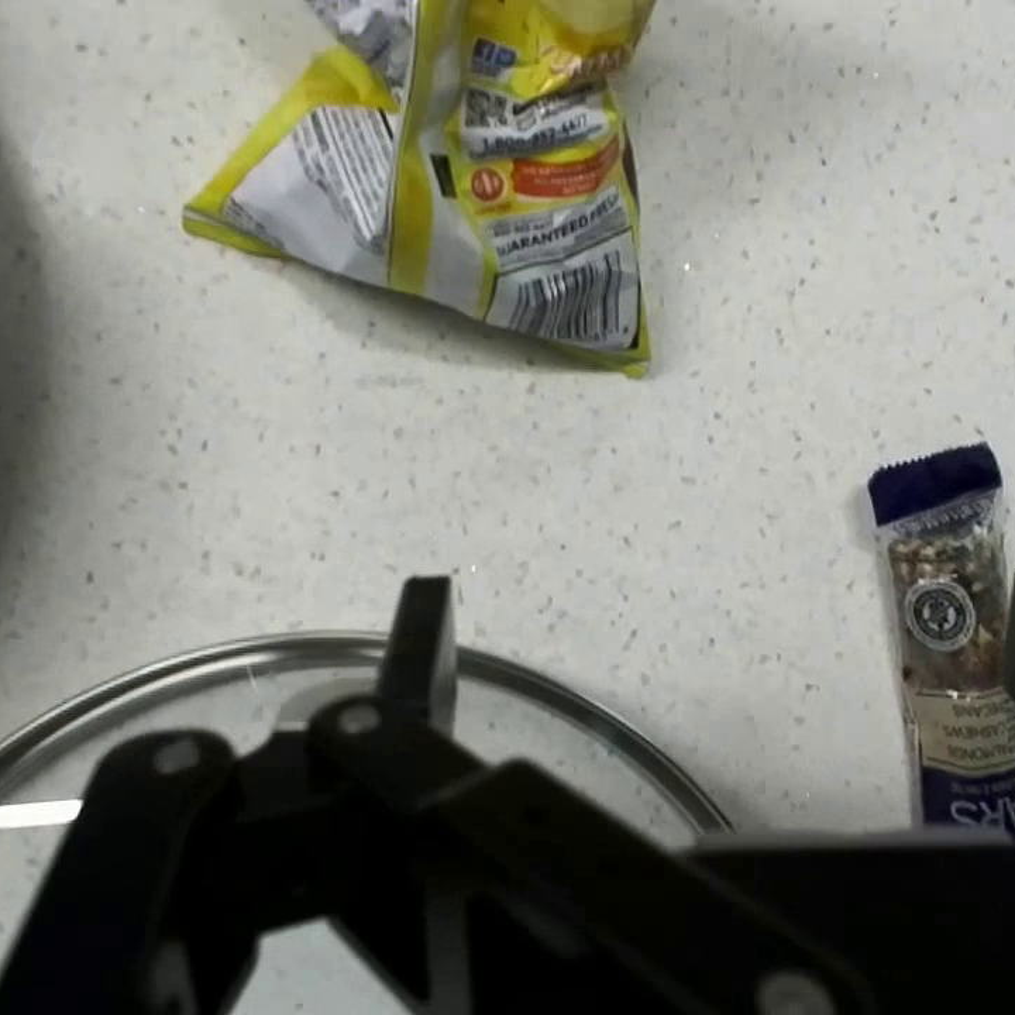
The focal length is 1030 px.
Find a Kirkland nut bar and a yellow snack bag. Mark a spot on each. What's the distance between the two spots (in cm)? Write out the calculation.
Kirkland nut bar: at (939, 516), depth: about 29.6 cm
Yellow snack bag: at (432, 174), depth: about 22.7 cm
Gap across the image: about 15.9 cm
Depth gap = 29.6 - 22.7 = 6.9 cm
Distance = sqrt(gap across the image^2 + depth gap^2) = sqrt(15.9^2 + 6.9^2) = 17.3 cm
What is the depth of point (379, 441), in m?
0.29
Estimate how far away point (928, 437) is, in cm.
31.1
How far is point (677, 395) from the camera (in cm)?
30.0
